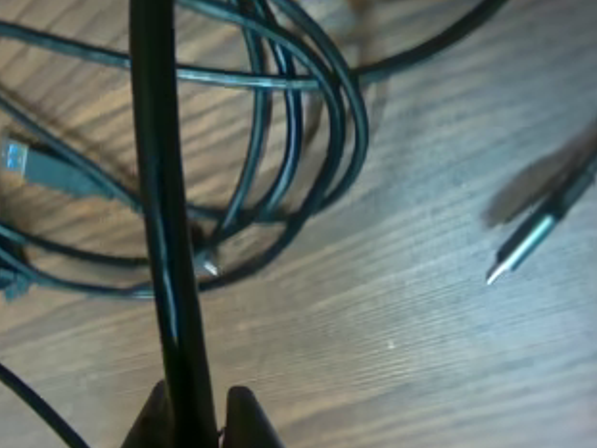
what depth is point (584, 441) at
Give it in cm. 26.3 centimeters
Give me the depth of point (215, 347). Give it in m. 0.279 meters
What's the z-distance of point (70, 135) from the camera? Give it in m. 0.226 meters
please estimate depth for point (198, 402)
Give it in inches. 3.1 inches
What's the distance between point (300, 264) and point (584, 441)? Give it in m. 0.132 meters
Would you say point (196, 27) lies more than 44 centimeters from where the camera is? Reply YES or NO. NO
